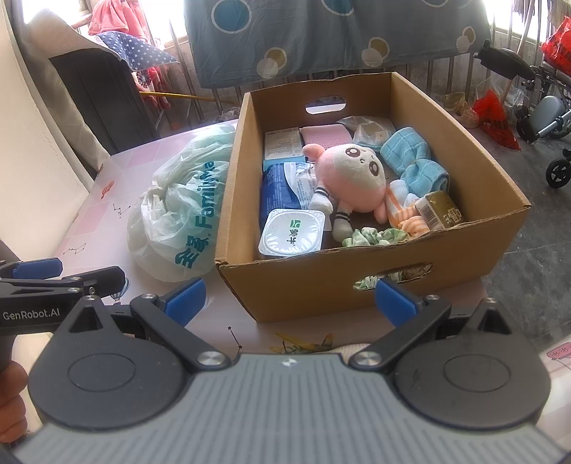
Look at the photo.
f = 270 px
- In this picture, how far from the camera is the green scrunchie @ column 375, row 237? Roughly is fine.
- 27 cm
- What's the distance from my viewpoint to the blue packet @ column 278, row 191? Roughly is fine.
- 34 cm
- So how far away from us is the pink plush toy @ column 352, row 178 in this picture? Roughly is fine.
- 30 cm
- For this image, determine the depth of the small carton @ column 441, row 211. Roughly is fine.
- 25 cm
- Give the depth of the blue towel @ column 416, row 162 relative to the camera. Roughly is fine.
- 33 cm
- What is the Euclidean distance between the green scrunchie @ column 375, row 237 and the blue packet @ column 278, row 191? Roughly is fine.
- 14 cm
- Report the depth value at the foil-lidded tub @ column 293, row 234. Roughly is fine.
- 27 cm
